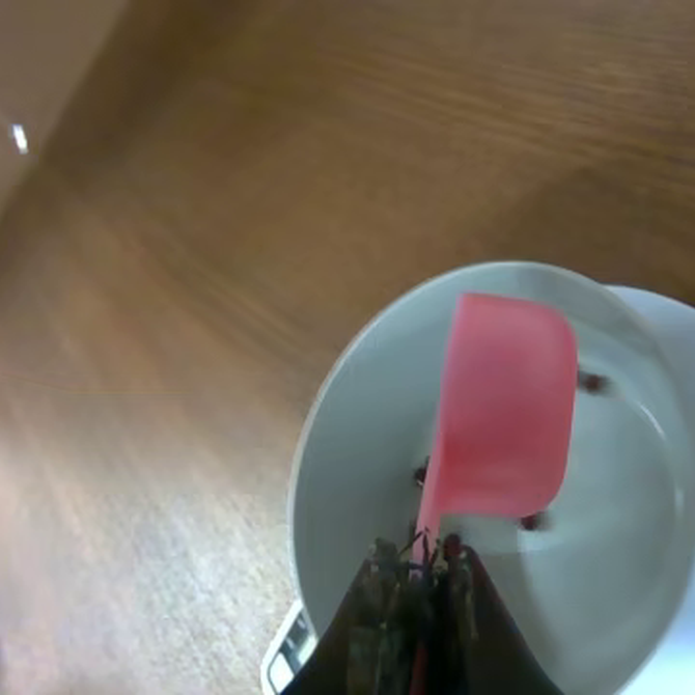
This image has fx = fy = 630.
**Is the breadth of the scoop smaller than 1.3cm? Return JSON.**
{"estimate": false}

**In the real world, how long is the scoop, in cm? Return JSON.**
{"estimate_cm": 3.9}

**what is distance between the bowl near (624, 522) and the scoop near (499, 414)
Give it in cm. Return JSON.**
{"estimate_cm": 8.7}

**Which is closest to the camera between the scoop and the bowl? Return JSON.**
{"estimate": "scoop"}

